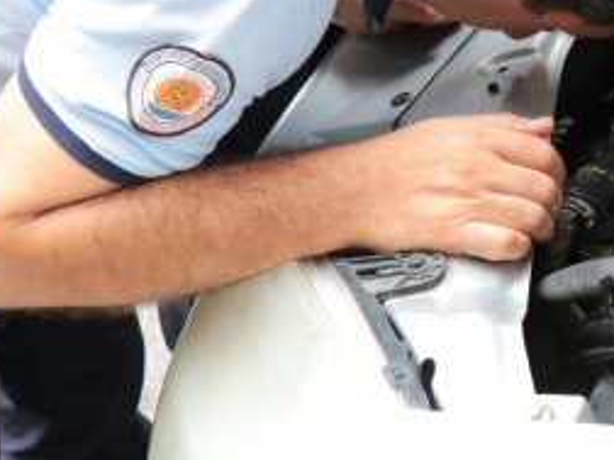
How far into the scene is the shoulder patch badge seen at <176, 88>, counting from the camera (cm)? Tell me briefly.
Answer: I'd say 165cm.
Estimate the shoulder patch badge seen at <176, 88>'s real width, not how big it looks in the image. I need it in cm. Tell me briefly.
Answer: roughly 8cm
